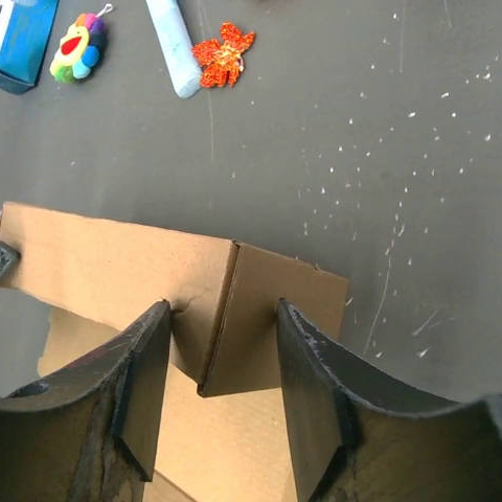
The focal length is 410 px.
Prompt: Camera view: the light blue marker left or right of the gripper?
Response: Left.

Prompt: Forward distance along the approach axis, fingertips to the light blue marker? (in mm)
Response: Roughly 204 mm.

